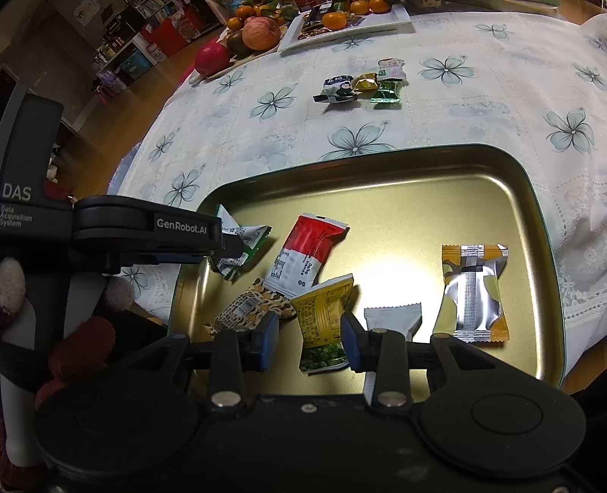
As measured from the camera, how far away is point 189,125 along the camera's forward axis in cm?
45.8

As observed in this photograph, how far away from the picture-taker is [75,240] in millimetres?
91

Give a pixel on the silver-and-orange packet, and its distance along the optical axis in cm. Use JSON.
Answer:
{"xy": [472, 294], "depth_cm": 16.4}

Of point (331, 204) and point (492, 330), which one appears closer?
point (492, 330)

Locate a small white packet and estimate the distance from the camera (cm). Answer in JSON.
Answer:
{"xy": [393, 319], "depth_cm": 18.0}

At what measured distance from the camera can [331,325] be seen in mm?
186

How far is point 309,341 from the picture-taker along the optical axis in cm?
19.2

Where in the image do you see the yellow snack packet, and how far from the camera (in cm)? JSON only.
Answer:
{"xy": [324, 316], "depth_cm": 19.0}

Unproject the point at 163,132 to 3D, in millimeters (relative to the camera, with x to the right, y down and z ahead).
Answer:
(-309, -245, 500)

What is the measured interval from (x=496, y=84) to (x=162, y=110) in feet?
2.27

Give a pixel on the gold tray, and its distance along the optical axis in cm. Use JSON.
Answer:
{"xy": [523, 182], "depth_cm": 16.8}

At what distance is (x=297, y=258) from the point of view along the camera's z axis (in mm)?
234

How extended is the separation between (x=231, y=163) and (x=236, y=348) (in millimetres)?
316

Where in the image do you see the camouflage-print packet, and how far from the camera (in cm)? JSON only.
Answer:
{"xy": [246, 309], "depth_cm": 22.1}

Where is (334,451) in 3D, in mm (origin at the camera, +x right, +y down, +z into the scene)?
(4, 37, 42)

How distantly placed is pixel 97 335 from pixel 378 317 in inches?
6.94

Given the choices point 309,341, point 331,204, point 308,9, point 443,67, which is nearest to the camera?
point 309,341

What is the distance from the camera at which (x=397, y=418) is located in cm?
5.0

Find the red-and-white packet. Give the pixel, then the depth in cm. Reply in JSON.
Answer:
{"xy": [309, 254], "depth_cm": 23.0}

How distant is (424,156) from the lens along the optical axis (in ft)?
0.71

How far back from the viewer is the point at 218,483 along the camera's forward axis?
0.107 feet

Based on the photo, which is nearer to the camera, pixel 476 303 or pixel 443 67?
pixel 476 303

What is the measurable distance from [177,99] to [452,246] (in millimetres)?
663
